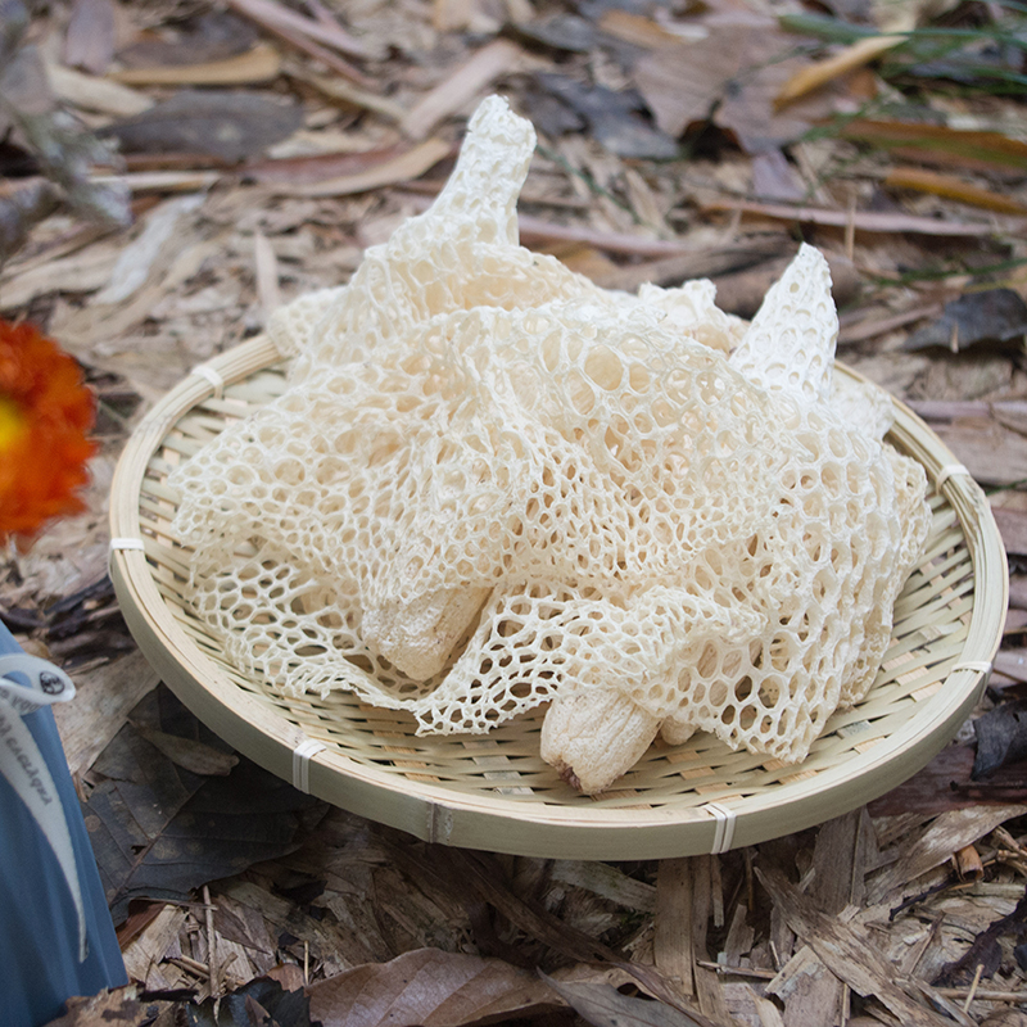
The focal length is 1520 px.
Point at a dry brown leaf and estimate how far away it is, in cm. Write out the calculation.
Location: (859, 218)
Opposite edges: (705, 206), (992, 231)
Apparent size = sqrt((992 - 705)**2 + (231 - 206)**2) = 288 px
Real size ~ 14.0 cm
Depth = focal length * real size / apparent size = 1520 * 14.0 / 288 = 73.9 cm
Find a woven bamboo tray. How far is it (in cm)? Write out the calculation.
Location: (509, 760)
Opposite edges: (130, 625), (951, 728)
Apparent size = sqrt((951 - 130)**2 + (728 - 625)**2) = 827 px
Real size ~ 23.6 cm
Depth = focal length * real size / apparent size = 1520 * 23.6 / 827 = 43.4 cm
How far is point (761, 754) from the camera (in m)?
0.43
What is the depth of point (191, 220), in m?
0.73
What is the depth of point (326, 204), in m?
0.75
